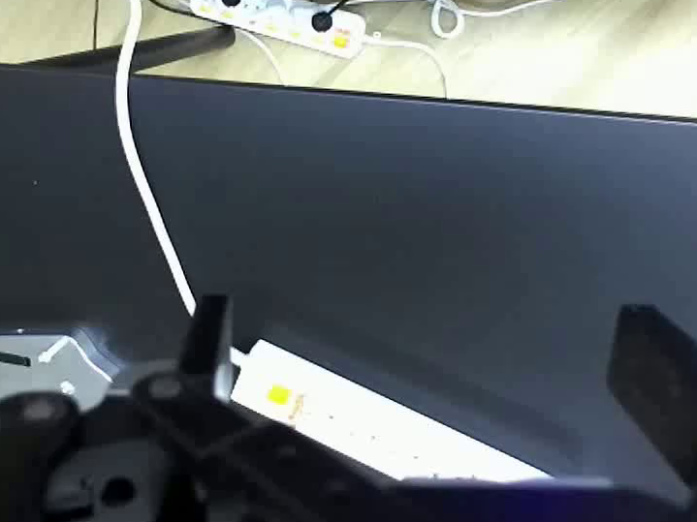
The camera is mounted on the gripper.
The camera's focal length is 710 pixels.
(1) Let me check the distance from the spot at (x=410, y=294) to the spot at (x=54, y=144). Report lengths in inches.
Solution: 13.7
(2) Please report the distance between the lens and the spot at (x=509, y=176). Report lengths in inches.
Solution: 22.4
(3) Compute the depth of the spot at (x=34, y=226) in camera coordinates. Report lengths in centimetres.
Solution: 66.3
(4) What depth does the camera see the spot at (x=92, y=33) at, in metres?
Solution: 1.363
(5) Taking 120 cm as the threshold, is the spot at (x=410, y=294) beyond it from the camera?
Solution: no
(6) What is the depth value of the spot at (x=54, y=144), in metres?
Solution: 0.626
